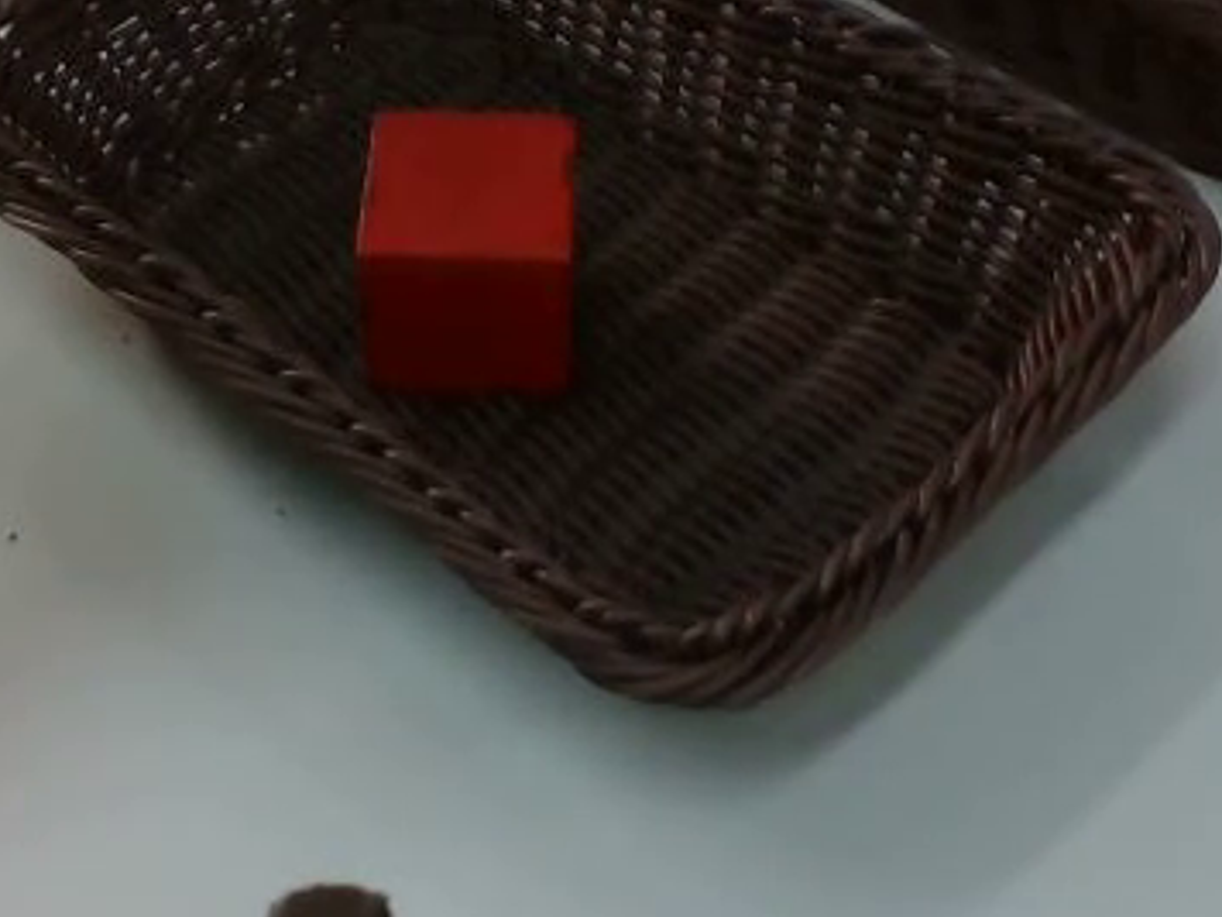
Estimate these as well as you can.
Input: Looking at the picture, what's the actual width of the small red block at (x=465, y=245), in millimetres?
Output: The small red block at (x=465, y=245): about 49 millimetres.
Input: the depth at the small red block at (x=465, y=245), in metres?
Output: Close to 0.479 metres.
